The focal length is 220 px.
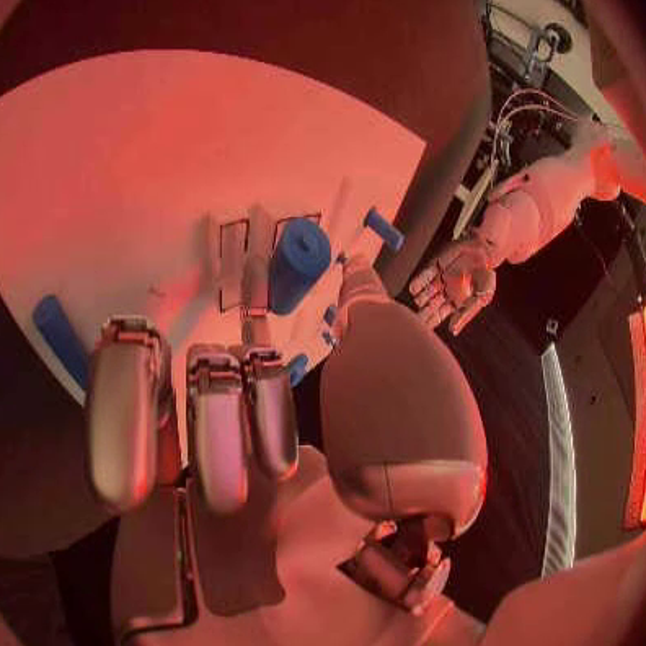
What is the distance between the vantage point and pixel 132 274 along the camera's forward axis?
7.9 centimetres

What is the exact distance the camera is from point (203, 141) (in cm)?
7.2

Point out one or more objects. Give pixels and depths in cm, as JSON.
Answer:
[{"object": "blue cylinder", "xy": [299, 266], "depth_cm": 12.6}]

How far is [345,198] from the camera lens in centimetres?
18.1

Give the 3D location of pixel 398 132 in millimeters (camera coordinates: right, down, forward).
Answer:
(79, -150, 185)

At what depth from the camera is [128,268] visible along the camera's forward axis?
0.246 ft

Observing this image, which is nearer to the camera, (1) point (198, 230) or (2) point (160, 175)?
(2) point (160, 175)

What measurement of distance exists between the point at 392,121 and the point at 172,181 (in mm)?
188

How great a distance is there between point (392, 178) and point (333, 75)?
14.7 centimetres

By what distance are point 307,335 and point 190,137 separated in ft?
0.84

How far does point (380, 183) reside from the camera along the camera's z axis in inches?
8.48

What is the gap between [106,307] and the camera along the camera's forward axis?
0.242 ft

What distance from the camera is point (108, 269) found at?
6.7 centimetres

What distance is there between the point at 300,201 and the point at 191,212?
7.6 centimetres

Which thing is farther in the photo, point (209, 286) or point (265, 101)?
point (209, 286)

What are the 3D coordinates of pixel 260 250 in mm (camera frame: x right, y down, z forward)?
(-41, -38, 139)

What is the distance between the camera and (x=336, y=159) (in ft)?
0.47

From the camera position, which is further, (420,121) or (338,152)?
(420,121)
